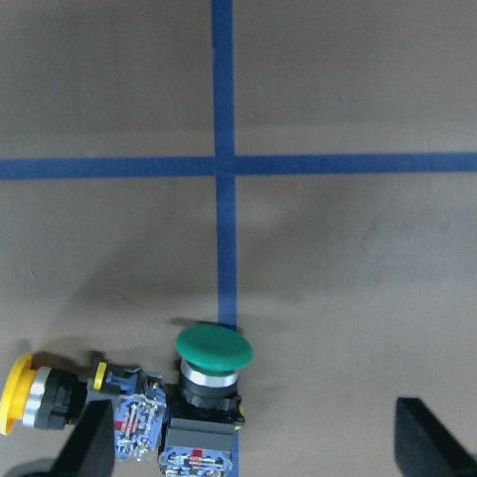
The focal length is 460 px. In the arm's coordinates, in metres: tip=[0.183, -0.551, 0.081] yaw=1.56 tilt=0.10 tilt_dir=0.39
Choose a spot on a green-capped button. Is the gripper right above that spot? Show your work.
Green-capped button: at (213, 348)
Going straight down, the gripper lands at: (238, 317)
Offset right in the image ≈ -0.014 m
Offset up in the image ≈ -0.006 m
Image right, in the arm's axes = (cos(yaw), sin(yaw)) = (cos(1.56), sin(1.56)) = (0.011, 1.000)
Image up, in the arm's axes = (-sin(yaw), cos(yaw)) = (-1.000, 0.011)
Move = offset right × image right + offset up × image up = -0.014 × (0.011, 1.000) + (-0.006) × (-1.000, 0.011) = (0.006, -0.014) m
Target = tip + move = (0.183, -0.551) + (0.006, -0.014) = (0.189, -0.565) m
Distance to move = √(0.006² + (-0.014)²) = 0.015 m
Lined up (within 0.02 m)? 0.015 < 0.02, so yes
